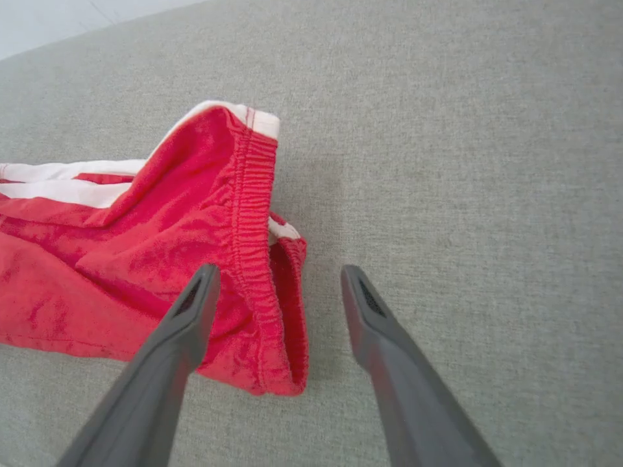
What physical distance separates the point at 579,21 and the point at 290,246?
243 mm

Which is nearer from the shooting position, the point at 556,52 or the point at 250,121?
the point at 250,121

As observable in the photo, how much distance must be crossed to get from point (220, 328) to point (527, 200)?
0.16 m

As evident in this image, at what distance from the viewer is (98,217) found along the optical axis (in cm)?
17.9

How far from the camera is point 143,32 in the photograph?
34.2 centimetres

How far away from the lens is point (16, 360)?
189 mm

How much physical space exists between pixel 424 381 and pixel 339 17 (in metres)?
0.28

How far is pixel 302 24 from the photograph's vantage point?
0.27 meters

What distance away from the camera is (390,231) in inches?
6.65

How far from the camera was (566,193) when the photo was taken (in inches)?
6.35

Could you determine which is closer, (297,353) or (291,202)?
(297,353)

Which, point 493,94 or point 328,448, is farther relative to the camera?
point 493,94

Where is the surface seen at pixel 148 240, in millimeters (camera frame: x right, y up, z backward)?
(-80, -4, -151)

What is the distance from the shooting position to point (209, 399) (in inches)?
6.04

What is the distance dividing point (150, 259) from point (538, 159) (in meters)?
0.20

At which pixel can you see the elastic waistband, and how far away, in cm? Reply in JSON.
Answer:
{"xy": [250, 227], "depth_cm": 13.0}

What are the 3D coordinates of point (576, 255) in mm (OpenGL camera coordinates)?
(117, -10, -149)

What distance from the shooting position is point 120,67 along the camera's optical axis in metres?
0.30
